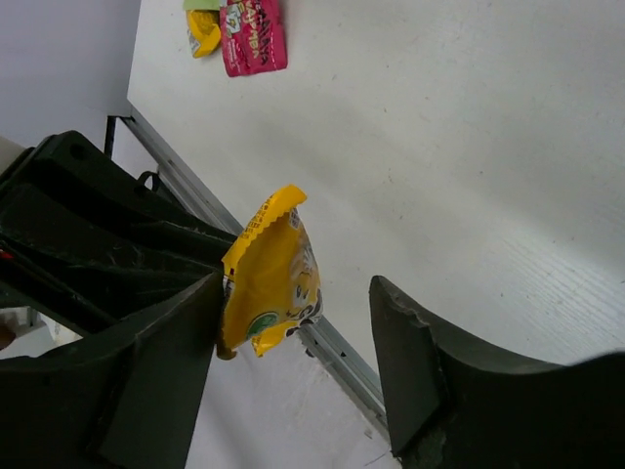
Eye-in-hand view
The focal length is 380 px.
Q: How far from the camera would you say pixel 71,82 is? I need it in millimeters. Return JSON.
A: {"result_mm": 652}
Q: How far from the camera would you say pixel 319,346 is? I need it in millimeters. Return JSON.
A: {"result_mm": 405}
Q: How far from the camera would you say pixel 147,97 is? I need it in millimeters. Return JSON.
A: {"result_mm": 627}
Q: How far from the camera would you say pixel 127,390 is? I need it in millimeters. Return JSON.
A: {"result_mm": 74}
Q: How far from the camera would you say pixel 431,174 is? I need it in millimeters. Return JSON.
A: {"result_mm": 293}
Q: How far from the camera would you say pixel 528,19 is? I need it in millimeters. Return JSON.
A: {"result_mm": 237}
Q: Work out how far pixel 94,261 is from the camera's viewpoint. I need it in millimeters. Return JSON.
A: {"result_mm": 165}
